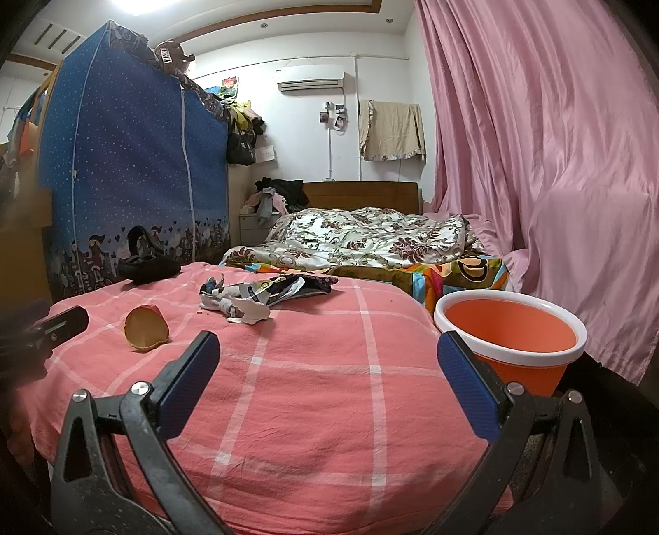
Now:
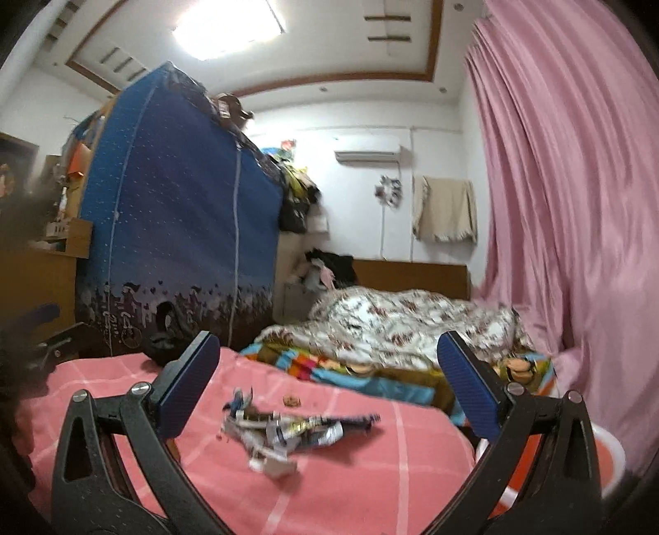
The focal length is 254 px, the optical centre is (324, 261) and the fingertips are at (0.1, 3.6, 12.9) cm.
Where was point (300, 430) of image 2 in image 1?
[268, 286]
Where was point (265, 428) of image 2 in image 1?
[238, 293]
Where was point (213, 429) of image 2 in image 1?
[193, 309]
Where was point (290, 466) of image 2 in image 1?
[264, 311]
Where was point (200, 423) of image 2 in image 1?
[181, 308]
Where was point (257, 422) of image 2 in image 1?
[231, 292]
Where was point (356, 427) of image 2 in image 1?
[318, 289]
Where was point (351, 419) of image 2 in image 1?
[312, 277]
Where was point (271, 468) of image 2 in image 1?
[248, 317]
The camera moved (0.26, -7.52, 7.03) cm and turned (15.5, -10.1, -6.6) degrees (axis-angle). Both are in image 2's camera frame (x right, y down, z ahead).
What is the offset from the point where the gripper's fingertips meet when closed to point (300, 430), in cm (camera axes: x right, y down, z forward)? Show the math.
In image 1: (268, 286)
Lens distortion: too large to triangulate
Depth ≈ 23.0 cm
Right of the camera ≈ -2.6 cm
Down from the camera ≈ 18.4 cm
Offset = (right, down, depth) - fingertips = (-2.6, 18.4, 23.0) - (0.1, 3.6, 12.9) = (-2.7, 14.8, 10.1) cm
Is that point where the fingertips would close? no
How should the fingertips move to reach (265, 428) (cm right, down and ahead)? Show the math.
In image 1: (238, 293)
Lens distortion: too large to triangulate
Depth ≈ 24.0 cm
Right of the camera ≈ -6.8 cm
Down from the camera ≈ 19.2 cm
Offset = (right, down, depth) - fingertips = (-6.8, 19.2, 24.0) - (0.1, 3.6, 12.9) = (-6.9, 15.6, 11.1) cm
Is that point where the fingertips would close? no
